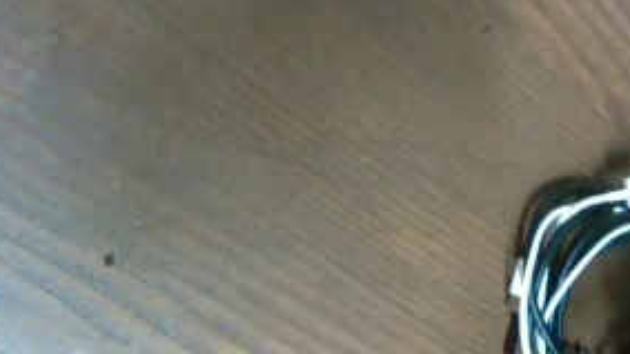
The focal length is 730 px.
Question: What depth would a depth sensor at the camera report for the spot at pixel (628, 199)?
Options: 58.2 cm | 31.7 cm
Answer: 31.7 cm

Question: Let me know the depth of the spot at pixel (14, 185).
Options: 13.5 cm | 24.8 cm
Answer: 24.8 cm

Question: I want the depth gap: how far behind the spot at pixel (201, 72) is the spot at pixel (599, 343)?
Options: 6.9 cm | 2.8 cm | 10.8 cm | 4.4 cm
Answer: 6.9 cm

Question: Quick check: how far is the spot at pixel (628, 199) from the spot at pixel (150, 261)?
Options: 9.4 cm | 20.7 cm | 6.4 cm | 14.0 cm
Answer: 20.7 cm

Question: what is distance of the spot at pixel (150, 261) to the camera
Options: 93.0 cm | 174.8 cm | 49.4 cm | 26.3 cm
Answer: 26.3 cm

